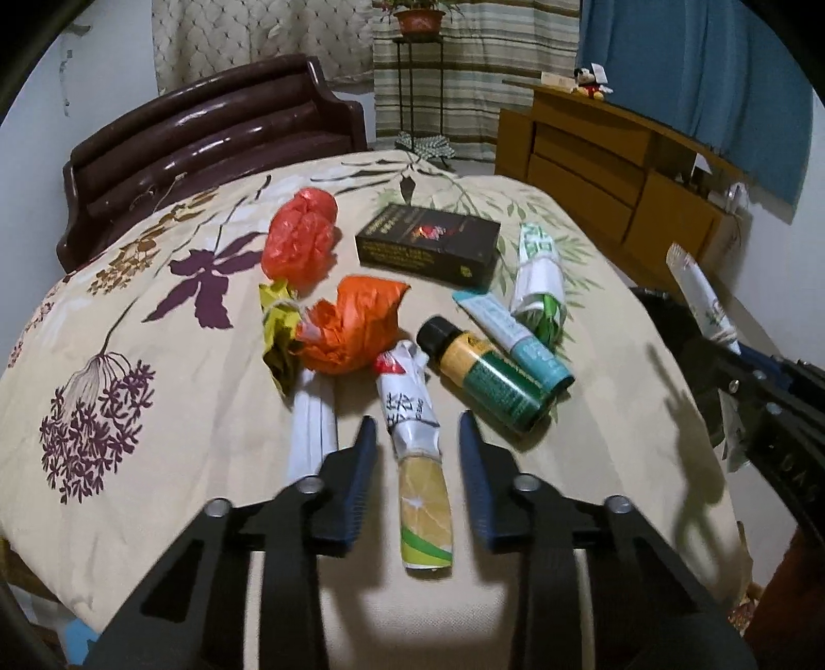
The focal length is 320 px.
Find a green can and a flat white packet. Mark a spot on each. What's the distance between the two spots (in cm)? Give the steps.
Green can: at (490, 374), depth ≈ 13.1 cm
Flat white packet: at (310, 433), depth ≈ 12.9 cm
Difference across the image ≈ 8.2 cm
Depth difference = 13.1 − 12.9 = 0.2 cm
Total distance = √(difference across the image² + depth difference²) = √(8.2² + 0.2²) = 8.2 cm
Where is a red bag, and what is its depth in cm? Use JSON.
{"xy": [302, 240], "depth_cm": 18.2}
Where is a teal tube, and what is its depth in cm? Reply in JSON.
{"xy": [516, 335], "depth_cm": 15.5}
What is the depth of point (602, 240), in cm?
122.5
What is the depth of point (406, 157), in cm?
43.2
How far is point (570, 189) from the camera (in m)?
1.27
